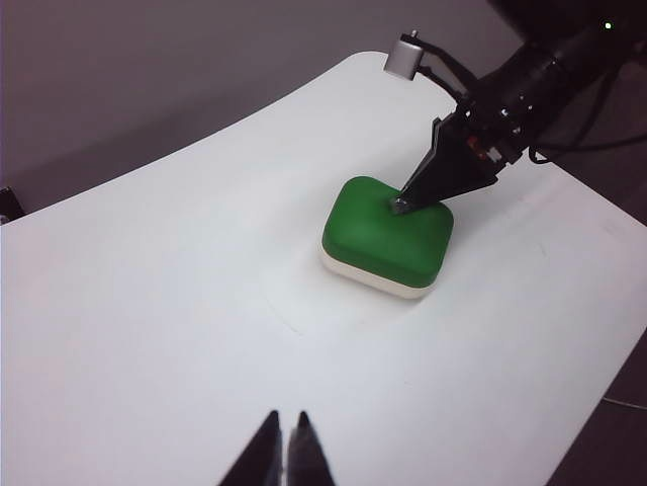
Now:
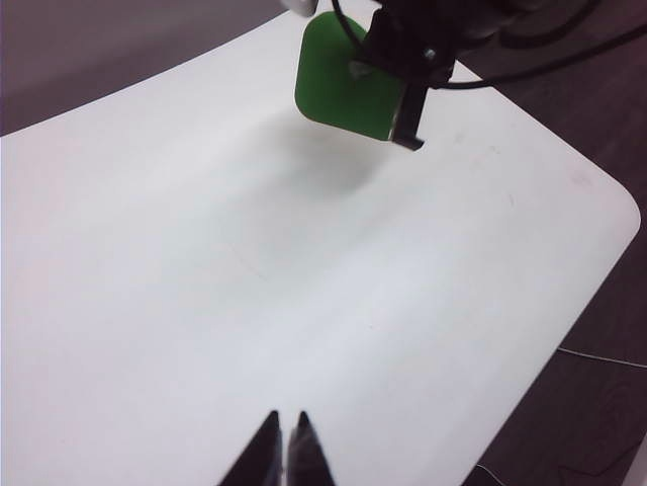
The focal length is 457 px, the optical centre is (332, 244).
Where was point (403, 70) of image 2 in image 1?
moved
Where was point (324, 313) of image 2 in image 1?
[358, 368]
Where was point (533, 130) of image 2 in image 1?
[561, 180]
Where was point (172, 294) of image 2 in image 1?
[213, 350]
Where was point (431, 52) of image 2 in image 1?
moved
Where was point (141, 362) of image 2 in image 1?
[183, 419]
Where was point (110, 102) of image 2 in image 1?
[157, 168]
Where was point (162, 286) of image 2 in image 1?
[203, 342]
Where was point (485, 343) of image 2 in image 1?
[524, 399]
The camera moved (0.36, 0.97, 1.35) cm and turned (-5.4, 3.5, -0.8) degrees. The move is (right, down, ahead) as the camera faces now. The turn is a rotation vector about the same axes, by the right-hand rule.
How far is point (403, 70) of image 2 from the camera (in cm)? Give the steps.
Same point in image 1: it moved, so can't triangulate
Depth by eye ≈ 27.5 cm
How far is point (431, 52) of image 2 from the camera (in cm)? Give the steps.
Same point in image 1: it moved, so can't triangulate
Depth by eye ≈ 27.2 cm
